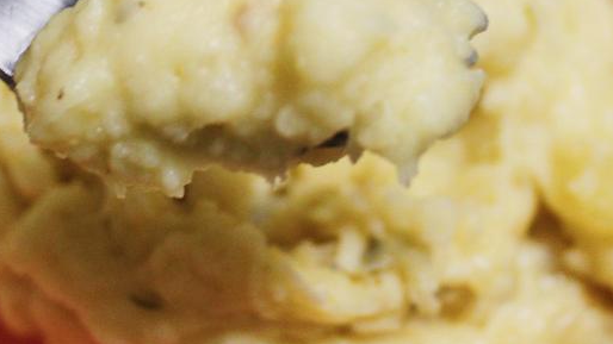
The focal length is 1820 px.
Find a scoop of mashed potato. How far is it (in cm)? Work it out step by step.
Position in the image: (252, 41)
Endpoints: (16, 80), (477, 8)
Size in the image = sqrt((477 - 16)^2 + (80 - 8)^2) = 467 px
Real size: about 5.0 cm
Distance = focal length * real size / size in the image = 1820 * 5.0 / 467 = 19.5 cm
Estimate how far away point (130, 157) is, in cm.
19.7
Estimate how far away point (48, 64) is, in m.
0.20
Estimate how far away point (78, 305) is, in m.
0.23
